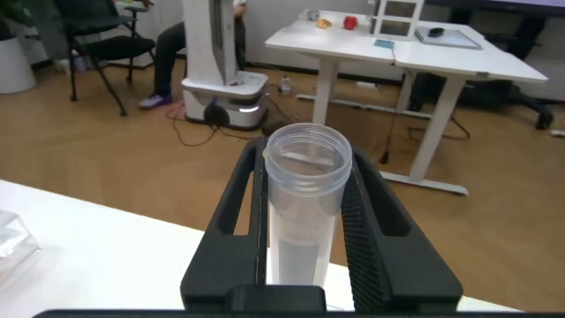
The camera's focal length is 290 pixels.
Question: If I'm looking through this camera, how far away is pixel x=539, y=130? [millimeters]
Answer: 2312 mm

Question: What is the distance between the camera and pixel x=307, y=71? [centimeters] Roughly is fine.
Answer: 316 cm

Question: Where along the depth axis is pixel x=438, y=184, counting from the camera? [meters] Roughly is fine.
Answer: 1.64 m

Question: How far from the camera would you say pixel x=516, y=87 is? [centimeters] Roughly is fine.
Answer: 254 cm

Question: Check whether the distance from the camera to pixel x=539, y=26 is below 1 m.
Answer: no

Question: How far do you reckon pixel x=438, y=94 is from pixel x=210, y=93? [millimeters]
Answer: 2019 mm

